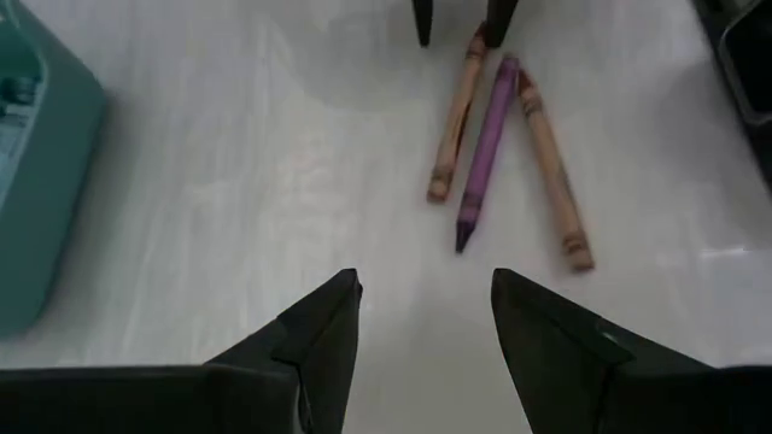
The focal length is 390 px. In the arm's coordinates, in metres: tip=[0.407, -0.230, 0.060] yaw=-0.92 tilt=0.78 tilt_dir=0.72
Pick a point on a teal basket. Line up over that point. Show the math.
Teal basket: pixel (52, 95)
Spot straight below the gripper: (424, 318)
Error right in the picture: about -0.152 m
Error up in the picture: about 0.087 m
Picture right, in the arm's axes = (cos(yaw), sin(yaw)) = (cos(-0.92), sin(-0.92)) = (0.606, -0.796)
Picture up, in the arm's axes = (-sin(yaw), cos(yaw)) = (0.796, 0.606)
Move = error right * picture right + error up * picture up = -0.152 * (0.606, -0.796) + 0.087 * (0.796, 0.606) = (-0.023, 0.174) m
Target = tip + move = (0.407, -0.230) + (-0.023, 0.174) = (0.384, -0.056) m
Distance to move = sqrt((-0.023)^2 + 0.174^2) = 0.176 m
Lined up before moving (within 0.02 m)? 0.176 >= 0.02, so no
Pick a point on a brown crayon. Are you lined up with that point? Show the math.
Brown crayon: pixel (443, 170)
Spot straight below the gripper: (424, 318)
Error right in the picture: about 0.011 m
Error up in the picture: about 0.059 m
Picture right, in the arm's axes = (cos(yaw), sin(yaw)) = (cos(-0.92), sin(-0.92)) = (0.606, -0.796)
Picture up, in the arm's axes = (-sin(yaw), cos(yaw)) = (0.796, 0.606)
Move = error right * picture right + error up * picture up = 0.011 * (0.606, -0.796) + 0.059 * (0.796, 0.606) = (0.054, 0.027) m
Target = tip + move = (0.407, -0.230) + (0.054, 0.027) = (0.461, -0.203) m
Distance to move = sqrt(0.054^2 + 0.027^2) = 0.060 m
Lined up (within 0.02 m)? 0.060 >= 0.02, so no
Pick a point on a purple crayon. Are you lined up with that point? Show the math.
Purple crayon: pixel (502, 94)
Spot straight below the gripper: (424, 318)
Error right in the picture: about 0.039 m
Error up in the picture: about 0.095 m
Picture right, in the arm's axes = (cos(yaw), sin(yaw)) = (cos(-0.92), sin(-0.92)) = (0.606, -0.796)
Picture up, in the arm's axes = (-sin(yaw), cos(yaw)) = (0.796, 0.606)
Move = error right * picture right + error up * picture up = 0.039 * (0.606, -0.796) + 0.095 * (0.796, 0.606) = (0.099, 0.027) m
Target = tip + move = (0.407, -0.230) + (0.099, 0.027) = (0.506, -0.203) m
Distance to move = sqrt(0.099^2 + 0.027^2) = 0.103 m
Lined up (within 0.02 m)? 0.103 >= 0.02, so no
